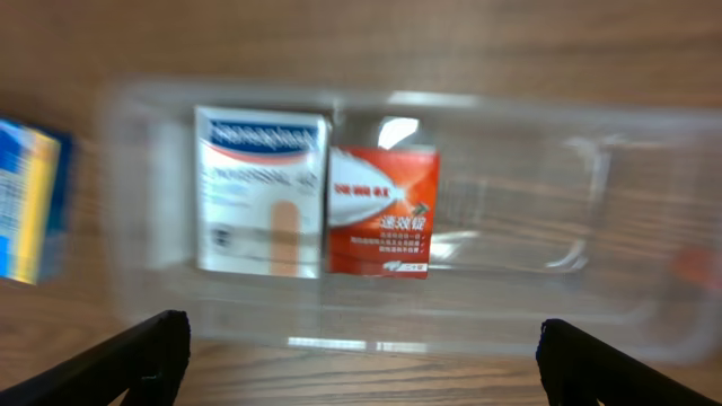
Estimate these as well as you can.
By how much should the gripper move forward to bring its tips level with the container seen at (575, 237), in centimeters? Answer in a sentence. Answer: Counting only the direction the gripper points, the container seen at (575, 237) is ahead of the jaw tips by 14.3 cm.
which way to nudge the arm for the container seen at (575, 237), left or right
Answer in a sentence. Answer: Relative to my fingers, the container seen at (575, 237) is on my right.
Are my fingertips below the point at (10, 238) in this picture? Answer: Yes.
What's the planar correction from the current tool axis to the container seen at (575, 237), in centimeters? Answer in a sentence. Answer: The sideways and vertical offset from the gripper's axis to the container seen at (575, 237) is 14.6 cm right and 5.8 cm down.
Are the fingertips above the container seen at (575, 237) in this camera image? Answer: No.
